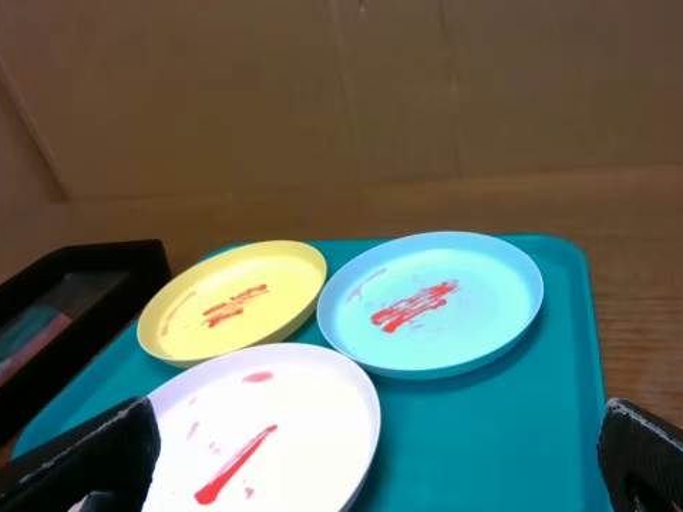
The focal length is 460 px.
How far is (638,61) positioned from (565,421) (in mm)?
400

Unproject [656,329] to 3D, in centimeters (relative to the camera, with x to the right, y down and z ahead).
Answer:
(22.5, 5.2, 31.0)

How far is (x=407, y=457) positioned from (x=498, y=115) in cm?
42.9

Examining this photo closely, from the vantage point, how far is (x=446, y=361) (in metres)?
0.329

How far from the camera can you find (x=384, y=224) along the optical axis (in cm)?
55.4

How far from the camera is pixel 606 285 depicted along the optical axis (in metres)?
0.363

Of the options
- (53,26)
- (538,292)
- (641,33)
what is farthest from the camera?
(53,26)

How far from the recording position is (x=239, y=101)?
0.703 meters

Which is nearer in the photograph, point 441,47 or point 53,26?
point 441,47

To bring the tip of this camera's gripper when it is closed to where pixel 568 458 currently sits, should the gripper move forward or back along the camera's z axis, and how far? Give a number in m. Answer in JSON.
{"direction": "forward", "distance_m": 0.153}

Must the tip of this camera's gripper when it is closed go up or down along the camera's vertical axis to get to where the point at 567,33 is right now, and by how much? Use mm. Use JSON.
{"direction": "up", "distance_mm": 273}

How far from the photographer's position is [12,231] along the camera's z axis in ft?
2.940

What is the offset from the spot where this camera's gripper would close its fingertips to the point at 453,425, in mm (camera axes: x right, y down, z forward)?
(64, 73, 192)

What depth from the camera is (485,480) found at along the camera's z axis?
9.90 inches

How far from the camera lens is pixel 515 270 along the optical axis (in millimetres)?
393

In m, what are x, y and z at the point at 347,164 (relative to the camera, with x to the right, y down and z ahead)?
(0.011, -0.135, 0.680)

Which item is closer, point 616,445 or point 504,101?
point 616,445

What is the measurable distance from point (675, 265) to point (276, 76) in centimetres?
53.6

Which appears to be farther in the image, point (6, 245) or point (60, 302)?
point (6, 245)

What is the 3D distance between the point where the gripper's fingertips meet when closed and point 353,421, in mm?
218

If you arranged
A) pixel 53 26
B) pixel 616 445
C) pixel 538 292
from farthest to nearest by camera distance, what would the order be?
pixel 53 26
pixel 538 292
pixel 616 445

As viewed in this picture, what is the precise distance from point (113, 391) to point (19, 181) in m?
0.787

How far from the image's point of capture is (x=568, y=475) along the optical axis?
0.786 feet

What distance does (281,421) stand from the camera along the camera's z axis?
320 mm

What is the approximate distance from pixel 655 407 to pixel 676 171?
34.9 centimetres

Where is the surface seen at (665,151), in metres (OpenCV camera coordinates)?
(0.366, -0.118, 0.490)

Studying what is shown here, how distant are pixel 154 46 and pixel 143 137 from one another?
0.171 metres
